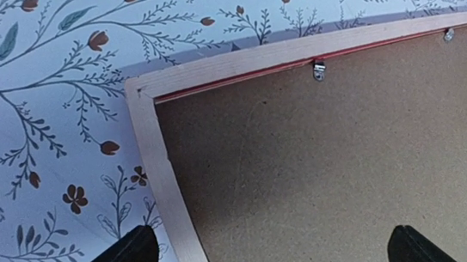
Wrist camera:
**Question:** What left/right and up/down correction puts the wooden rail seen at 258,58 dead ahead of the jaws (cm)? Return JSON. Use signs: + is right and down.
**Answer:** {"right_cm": -1.0, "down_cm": -2.9}

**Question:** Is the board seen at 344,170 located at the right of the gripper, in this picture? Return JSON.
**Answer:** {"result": true}

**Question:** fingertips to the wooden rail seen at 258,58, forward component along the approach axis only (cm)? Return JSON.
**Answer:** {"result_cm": 11.8}

